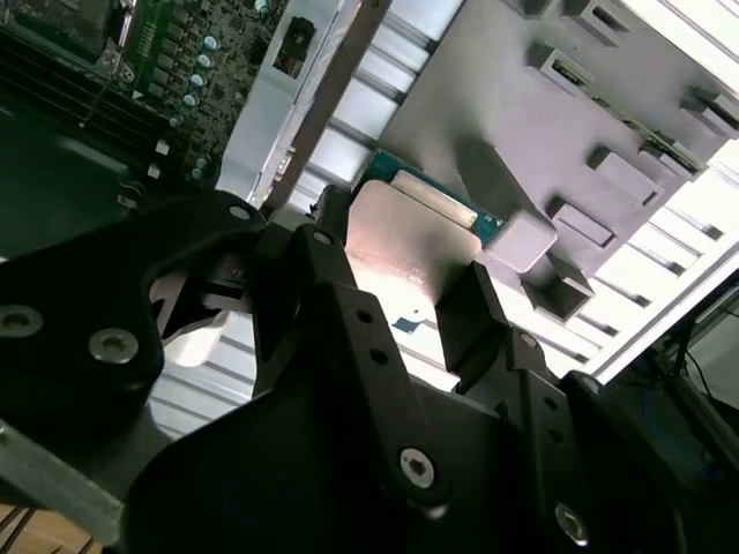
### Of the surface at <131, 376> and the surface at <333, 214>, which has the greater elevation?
the surface at <131, 376>

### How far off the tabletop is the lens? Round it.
approximately 34 cm

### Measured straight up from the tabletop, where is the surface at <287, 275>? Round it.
approximately 25 cm

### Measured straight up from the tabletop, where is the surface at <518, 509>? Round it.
approximately 30 cm

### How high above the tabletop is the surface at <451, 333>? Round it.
approximately 23 cm

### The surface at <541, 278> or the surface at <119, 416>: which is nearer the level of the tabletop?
the surface at <541, 278>

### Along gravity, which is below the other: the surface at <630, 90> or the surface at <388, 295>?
the surface at <630, 90>

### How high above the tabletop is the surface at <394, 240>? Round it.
approximately 21 cm

